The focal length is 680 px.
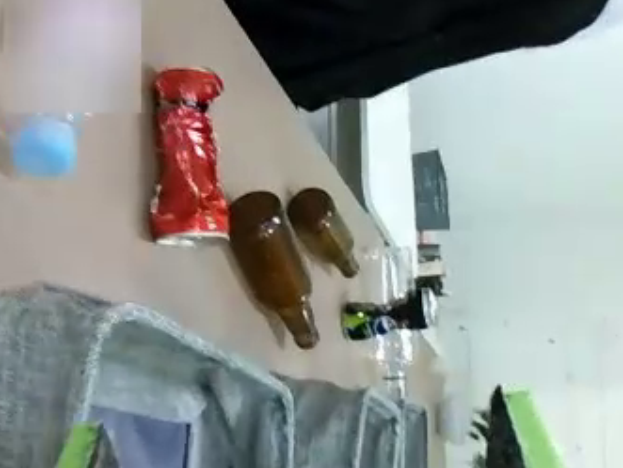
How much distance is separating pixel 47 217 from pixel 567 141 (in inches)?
126.99

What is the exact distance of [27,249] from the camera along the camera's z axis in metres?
0.34

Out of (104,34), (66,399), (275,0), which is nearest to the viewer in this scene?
(66,399)

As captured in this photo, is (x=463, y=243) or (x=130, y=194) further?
(x=463, y=243)

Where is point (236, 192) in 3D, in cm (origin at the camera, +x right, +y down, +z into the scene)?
(-6.9, -3.8, 62.1)

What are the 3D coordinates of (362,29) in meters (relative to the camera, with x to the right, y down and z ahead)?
(0.060, -0.240, 0.774)

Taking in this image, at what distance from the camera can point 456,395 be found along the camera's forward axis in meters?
3.82

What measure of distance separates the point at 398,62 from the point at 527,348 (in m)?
3.25

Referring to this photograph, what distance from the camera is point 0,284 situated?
0.31m

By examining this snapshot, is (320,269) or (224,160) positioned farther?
(320,269)

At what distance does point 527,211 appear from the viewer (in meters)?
3.96

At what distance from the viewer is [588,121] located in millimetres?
3027

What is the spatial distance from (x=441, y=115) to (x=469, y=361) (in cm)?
149.7

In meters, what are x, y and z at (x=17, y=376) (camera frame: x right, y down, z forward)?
(-0.116, 0.057, 0.250)

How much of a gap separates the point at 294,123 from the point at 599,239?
3.39m

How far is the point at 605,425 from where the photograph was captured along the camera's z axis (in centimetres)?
347.8

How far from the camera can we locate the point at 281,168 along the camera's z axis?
760 millimetres

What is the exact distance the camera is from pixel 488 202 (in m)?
3.96

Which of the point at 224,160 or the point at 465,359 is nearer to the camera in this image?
the point at 224,160

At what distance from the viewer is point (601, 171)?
3.44m

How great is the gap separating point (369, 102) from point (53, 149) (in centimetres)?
114.3

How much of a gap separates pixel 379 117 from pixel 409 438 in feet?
2.32

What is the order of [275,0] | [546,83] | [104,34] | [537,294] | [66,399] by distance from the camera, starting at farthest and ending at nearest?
[537,294], [546,83], [275,0], [104,34], [66,399]
